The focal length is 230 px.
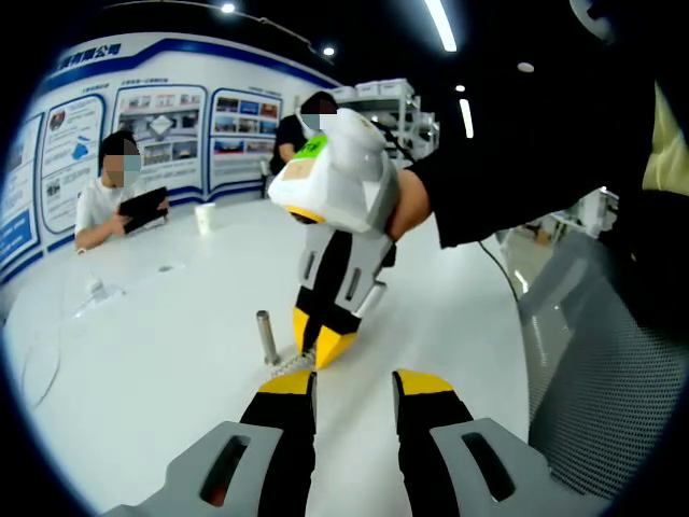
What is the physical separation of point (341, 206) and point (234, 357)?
0.18 meters

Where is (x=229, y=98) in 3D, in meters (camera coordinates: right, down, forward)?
(-1.229, -1.685, 1.612)

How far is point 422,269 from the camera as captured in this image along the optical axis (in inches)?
16.59

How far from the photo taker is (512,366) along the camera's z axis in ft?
0.63

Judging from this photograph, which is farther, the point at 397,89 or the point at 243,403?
the point at 397,89

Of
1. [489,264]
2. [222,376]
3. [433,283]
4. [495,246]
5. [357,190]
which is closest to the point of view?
[357,190]

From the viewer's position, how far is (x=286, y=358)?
8.17 inches

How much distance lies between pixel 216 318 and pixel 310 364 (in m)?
0.14

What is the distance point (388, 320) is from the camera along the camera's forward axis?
0.905 feet

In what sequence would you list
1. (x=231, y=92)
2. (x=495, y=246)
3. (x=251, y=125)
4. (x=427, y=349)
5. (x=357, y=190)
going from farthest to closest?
(x=251, y=125) → (x=231, y=92) → (x=495, y=246) → (x=427, y=349) → (x=357, y=190)

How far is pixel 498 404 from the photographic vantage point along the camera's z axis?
0.494ft

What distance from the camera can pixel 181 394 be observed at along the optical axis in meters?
0.14

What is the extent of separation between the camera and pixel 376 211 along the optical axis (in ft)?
0.48

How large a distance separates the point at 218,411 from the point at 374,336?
0.18 m

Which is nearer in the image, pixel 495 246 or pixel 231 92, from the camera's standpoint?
pixel 495 246

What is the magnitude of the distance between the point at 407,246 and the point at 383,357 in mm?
375

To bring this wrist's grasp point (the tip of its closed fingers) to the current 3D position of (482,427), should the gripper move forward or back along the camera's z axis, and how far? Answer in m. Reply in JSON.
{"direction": "back", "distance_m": 0.064}

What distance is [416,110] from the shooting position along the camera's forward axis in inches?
87.75

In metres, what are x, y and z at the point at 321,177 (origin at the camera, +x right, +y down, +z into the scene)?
(-0.017, -0.050, 0.122)

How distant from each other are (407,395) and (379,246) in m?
0.11

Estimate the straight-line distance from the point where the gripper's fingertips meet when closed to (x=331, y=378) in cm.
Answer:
8.9

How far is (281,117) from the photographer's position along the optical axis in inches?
90.21

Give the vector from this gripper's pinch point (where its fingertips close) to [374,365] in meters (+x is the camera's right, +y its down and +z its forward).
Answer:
(0.019, 0.040, 0.091)

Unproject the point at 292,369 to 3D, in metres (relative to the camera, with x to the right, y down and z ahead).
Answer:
(-0.054, 0.096, 0.188)

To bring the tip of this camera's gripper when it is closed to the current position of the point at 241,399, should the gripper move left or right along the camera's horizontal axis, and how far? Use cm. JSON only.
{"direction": "left", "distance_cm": 9.7}

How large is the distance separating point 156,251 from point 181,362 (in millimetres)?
443

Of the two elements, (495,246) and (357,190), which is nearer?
(357,190)
